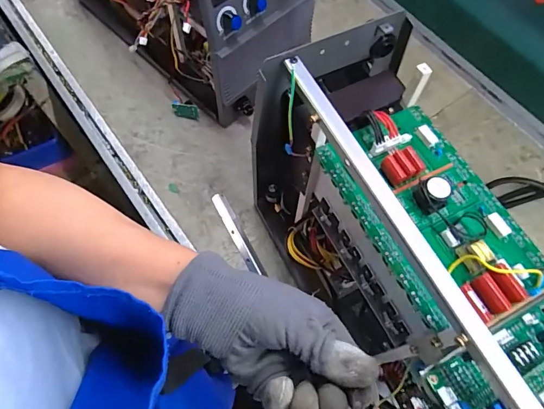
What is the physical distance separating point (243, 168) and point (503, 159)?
45.7cm

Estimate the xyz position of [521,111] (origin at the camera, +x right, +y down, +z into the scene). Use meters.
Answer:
(0.483, -0.179, 0.766)

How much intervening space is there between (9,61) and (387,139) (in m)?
0.710

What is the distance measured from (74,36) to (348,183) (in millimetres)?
698

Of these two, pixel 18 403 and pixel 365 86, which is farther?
pixel 365 86

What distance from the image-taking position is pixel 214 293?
0.858 feet

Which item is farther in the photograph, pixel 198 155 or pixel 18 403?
pixel 198 155

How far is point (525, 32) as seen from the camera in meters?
0.873

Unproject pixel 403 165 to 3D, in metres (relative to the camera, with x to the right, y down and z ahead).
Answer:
(0.126, -0.038, 0.380)

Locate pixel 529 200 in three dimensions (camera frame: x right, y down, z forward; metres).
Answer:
(0.432, -0.006, 0.665)

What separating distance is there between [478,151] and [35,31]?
0.898m

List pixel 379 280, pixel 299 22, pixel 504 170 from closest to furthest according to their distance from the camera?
pixel 379 280, pixel 299 22, pixel 504 170

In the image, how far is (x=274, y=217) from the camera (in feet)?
2.134

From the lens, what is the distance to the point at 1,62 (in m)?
0.716

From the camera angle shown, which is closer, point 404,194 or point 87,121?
point 404,194

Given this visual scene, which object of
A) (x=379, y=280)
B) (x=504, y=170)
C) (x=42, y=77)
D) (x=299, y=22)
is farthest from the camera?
(x=42, y=77)

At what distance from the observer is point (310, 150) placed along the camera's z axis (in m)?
0.423

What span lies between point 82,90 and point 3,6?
29.8 cm

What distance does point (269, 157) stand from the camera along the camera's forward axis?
54.7cm

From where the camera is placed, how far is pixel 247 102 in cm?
67.8

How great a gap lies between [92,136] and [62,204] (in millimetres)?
443

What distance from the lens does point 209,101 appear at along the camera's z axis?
706 millimetres

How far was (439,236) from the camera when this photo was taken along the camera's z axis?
14.46 inches
